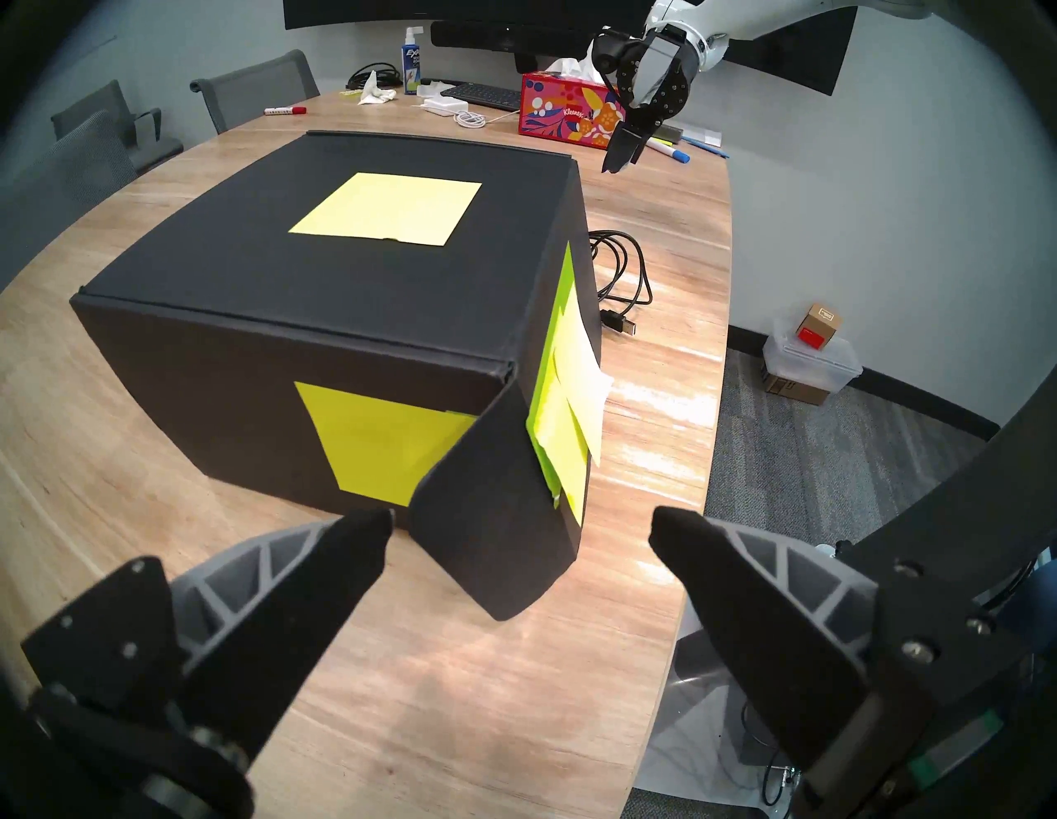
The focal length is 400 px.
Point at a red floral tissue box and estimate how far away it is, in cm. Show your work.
Pixel: (563, 109)
Edges: (565, 141), (577, 78)
Size in the image = √((577 - 565)² + (141 - 78)²) = 64 px
Physical size ≈ 12.1 cm
Distance from the camera = focal length × physical size / size in the image = 400 × 12.1 / 64 = 75.6 cm
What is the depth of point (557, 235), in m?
0.20
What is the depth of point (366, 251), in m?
0.16
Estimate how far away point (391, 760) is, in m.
0.17
